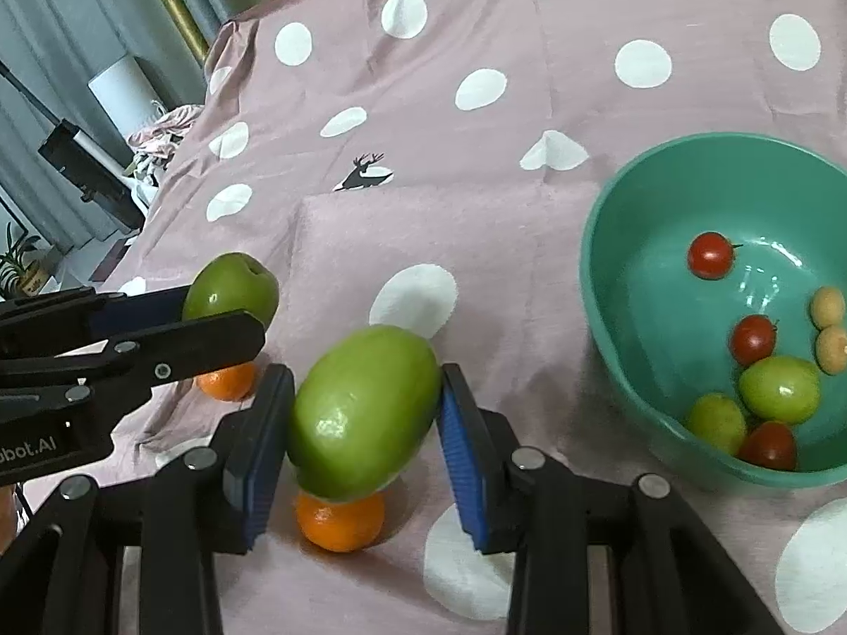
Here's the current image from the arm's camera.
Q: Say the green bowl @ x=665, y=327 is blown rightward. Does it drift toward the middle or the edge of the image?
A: The edge.
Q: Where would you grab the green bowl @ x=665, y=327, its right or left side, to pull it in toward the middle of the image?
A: Left.
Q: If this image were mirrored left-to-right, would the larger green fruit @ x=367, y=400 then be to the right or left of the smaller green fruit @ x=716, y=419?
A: Right.
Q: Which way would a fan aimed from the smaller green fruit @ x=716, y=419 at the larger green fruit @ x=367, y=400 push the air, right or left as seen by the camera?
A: Left.
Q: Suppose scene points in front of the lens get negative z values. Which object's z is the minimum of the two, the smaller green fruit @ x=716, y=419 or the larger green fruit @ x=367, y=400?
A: The smaller green fruit.
